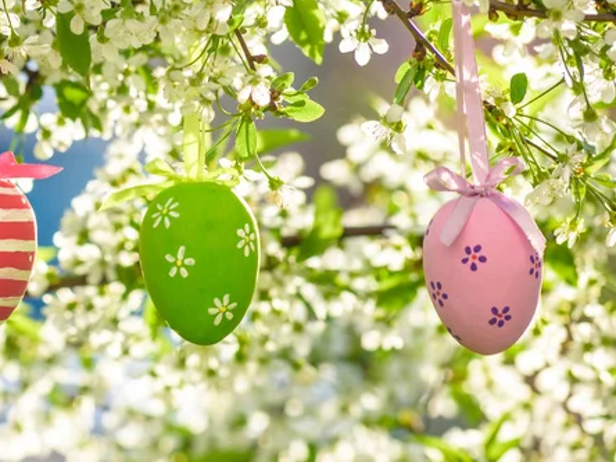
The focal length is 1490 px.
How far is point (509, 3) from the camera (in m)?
0.554
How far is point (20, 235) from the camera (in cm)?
54.5
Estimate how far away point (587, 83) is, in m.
0.566
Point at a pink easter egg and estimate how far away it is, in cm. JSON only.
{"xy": [483, 278], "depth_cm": 53.6}
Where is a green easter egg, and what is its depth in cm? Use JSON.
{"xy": [200, 258], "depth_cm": 55.2}
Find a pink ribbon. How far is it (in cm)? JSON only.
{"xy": [477, 150], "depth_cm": 54.1}
